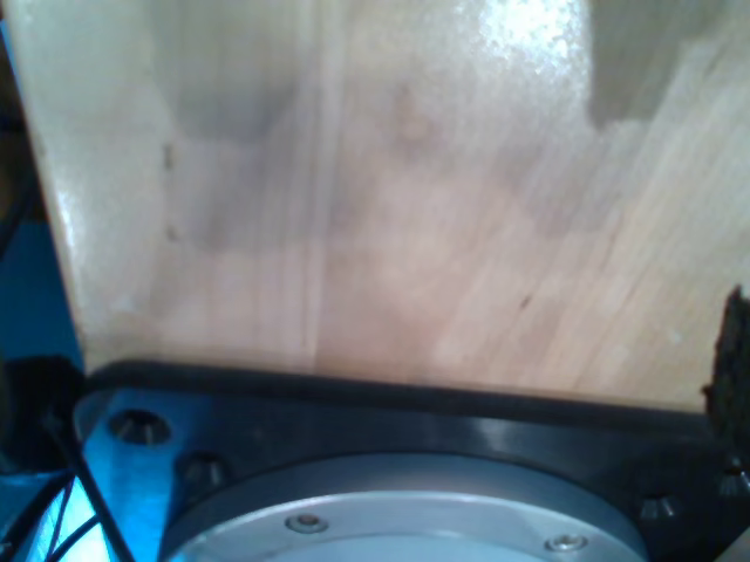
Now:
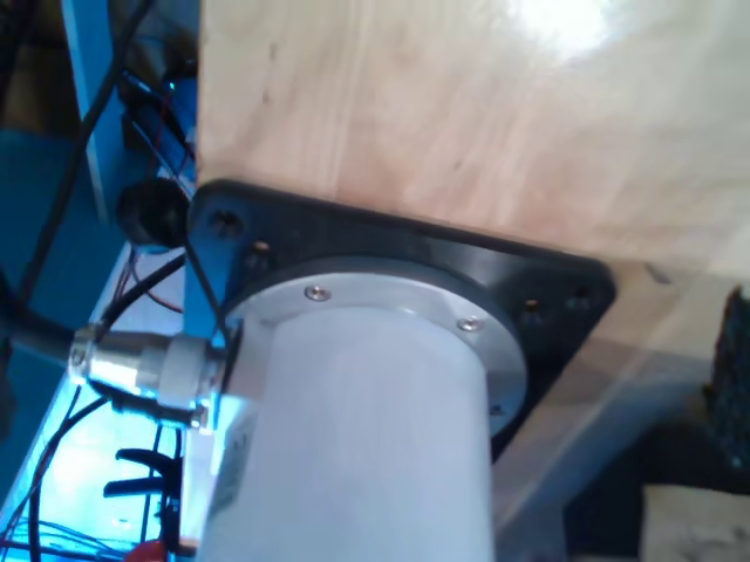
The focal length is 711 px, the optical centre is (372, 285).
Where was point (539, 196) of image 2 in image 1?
[668, 336]
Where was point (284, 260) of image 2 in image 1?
[248, 468]
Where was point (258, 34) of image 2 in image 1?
[132, 126]
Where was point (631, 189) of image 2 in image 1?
out of view
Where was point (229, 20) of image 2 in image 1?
[71, 107]
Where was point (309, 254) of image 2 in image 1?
[288, 457]
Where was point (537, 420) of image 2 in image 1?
out of view
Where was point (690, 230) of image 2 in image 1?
out of view
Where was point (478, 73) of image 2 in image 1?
[555, 150]
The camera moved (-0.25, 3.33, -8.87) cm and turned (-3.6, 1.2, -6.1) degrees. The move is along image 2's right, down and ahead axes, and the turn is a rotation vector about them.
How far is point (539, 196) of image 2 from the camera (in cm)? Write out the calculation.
Match in image 1: (668, 336)
Lens distortion: small
Corrected for the turn = (668, 336) rotated by (3.6, -1.2, 6.1) degrees = (645, 321)
Disparity in y = 321 - 196 = 125 px
Pixels from centre = 321 - 285 = 36 px
Depth = (focal length × move down - pixels from centre × move ahead) / disparity = (711 × 3.33 - 36 × (-8.87)) / 125 = (2367.63 - (-319.32)) / 125 = 2686.95 / 125 = 21.5 cm
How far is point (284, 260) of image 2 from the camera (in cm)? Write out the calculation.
Match in image 1: (248, 468)
Lens distortion: small
Corrected for the turn = (248, 468) rotated by (3.6, -1.2, 6.1) degrees = (218, 407)
Disparity in y = 407 - 260 = 147 px
Pixels from centre = 407 - 285 = 122 px
Depth = (focal length × move down - pixels from centre × move ahead) / disparity = (711 × 3.33 - 122 × (-8.87)) / 147 = (2367.63 - (-1082.14)) / 147 = 3449.77 / 147 = 23.5 cm
